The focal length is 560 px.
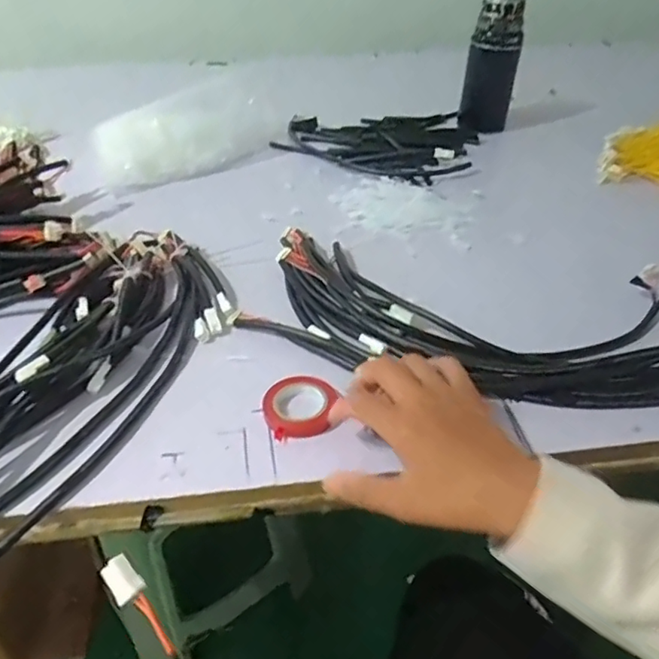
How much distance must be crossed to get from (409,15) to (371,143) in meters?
0.580

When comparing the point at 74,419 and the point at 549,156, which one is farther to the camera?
the point at 549,156

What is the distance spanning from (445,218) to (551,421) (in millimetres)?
332

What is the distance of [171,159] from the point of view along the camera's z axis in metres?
0.793

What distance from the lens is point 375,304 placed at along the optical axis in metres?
0.549

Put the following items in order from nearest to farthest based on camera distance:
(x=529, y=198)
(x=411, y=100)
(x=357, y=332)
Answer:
(x=357, y=332)
(x=529, y=198)
(x=411, y=100)

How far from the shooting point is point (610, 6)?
2.400 ft

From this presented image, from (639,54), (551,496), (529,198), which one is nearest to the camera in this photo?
(551,496)

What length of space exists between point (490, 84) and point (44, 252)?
2.470 ft

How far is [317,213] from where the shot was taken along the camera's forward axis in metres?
0.736

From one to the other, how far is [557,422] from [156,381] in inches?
13.46

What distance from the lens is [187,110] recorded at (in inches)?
33.17

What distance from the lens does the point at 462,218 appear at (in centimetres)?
70.6

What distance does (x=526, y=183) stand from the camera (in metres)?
0.883

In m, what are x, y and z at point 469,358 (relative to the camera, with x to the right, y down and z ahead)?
(0.122, 0.025, 0.492)

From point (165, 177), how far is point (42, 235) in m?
0.256

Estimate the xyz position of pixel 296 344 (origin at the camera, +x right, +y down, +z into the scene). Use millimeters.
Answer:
(-31, 14, 526)

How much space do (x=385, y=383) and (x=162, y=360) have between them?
223 mm

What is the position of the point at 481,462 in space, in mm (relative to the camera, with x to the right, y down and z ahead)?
(93, 81, 343)

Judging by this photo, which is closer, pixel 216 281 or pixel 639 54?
pixel 216 281

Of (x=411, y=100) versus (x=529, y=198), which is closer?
(x=529, y=198)

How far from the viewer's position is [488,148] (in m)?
0.892

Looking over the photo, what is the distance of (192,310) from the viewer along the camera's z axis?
55.2 cm
